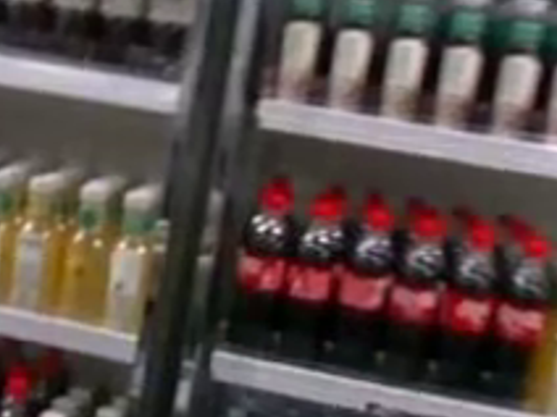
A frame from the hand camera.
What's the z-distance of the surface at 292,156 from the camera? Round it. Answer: about 1.5 metres
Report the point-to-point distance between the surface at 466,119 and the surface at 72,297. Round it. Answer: about 0.6 metres
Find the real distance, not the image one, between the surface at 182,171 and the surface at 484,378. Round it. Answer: about 0.5 metres
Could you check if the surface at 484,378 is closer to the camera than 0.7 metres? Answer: no
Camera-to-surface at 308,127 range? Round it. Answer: about 1.2 metres
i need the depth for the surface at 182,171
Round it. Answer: about 1.1 metres
